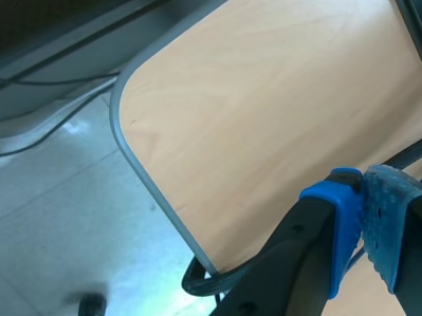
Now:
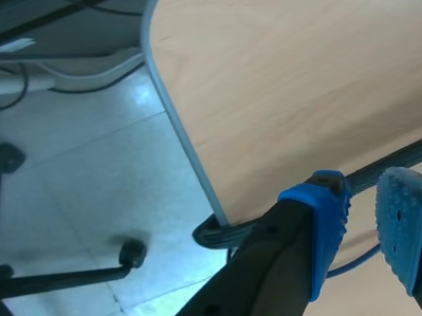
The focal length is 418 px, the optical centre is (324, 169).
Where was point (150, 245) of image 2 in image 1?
[109, 295]
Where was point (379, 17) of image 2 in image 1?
[318, 75]
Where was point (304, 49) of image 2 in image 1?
[259, 111]
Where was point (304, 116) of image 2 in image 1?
[268, 167]
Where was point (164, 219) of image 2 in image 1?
[120, 266]
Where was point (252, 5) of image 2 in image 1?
[208, 81]
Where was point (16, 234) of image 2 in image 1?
out of view
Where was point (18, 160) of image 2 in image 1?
out of view
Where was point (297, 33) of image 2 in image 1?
[251, 98]
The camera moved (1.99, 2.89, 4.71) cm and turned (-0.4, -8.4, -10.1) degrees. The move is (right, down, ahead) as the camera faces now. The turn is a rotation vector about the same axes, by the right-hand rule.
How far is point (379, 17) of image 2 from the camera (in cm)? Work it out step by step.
Same point in image 1: (318, 75)
Lens distortion: small
With the camera's turn undone = (318, 75) rotated by (0.4, 8.4, 10.1) degrees = (396, 77)
Shift in y = 77 - 17 = 60 px
Pixels from centre = 77 - 169 = -92 px
Depth = (focal length · move down - pixels from centre · move ahead) / shift = (418 · 2.89 - (-92) · 4.71) / 60 = (1208.02 - (-433.32)) / 60 = 1641.34 / 60 = 27.4 cm
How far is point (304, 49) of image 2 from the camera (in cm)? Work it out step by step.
Same point in image 1: (259, 111)
Lens distortion: small
With the camera's turn undone = (259, 111) rotated by (0.4, 8.4, 10.1) degrees = (332, 104)
Shift in y = 104 - 49 = 55 px
Pixels from centre = 104 - 169 = -65 px
Depth = (focal length · move down - pixels from centre · move ahead) / shift = (418 · 2.89 - (-65) · 4.71) / 55 = (1208.02 - (-306.15)) / 55 = 1514.17 / 55 = 27.5 cm
